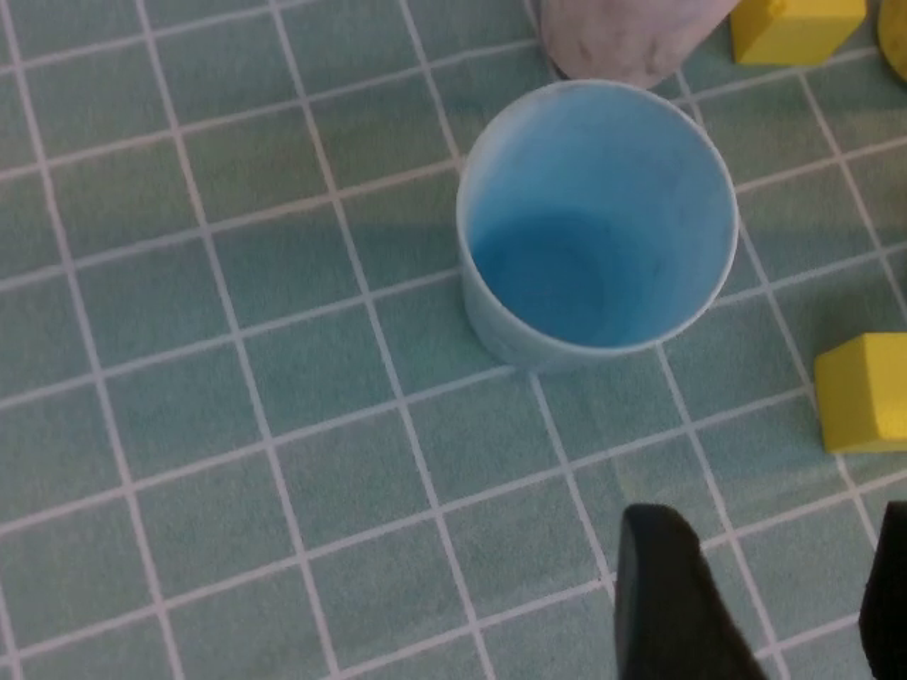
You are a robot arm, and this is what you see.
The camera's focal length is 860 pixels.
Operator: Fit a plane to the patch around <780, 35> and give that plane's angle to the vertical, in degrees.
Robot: 2 deg
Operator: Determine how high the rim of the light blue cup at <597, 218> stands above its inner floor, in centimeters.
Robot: 8.4 centimetres
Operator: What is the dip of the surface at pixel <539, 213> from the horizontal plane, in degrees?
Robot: 75 deg
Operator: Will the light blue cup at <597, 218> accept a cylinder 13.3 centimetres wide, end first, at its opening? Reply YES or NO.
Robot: NO
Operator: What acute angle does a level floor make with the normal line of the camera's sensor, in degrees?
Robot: 76 deg
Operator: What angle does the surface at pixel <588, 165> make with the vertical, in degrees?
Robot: 8 deg
